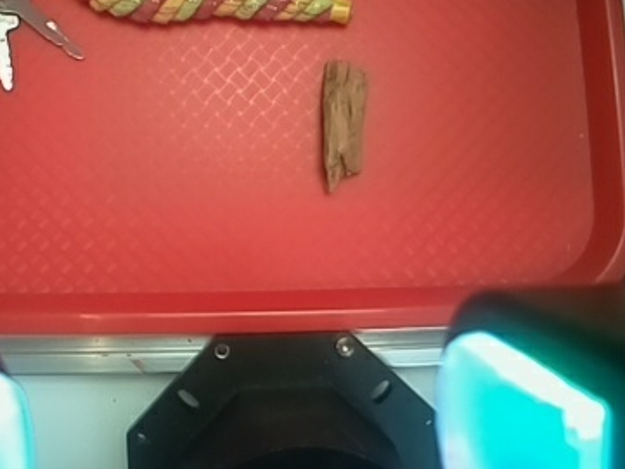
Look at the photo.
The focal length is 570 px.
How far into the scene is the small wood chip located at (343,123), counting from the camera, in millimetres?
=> 286
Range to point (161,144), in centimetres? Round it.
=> 28
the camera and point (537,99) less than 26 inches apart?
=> Yes.
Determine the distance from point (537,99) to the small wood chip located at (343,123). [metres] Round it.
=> 0.11
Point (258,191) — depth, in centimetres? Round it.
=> 29
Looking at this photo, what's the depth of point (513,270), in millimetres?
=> 310
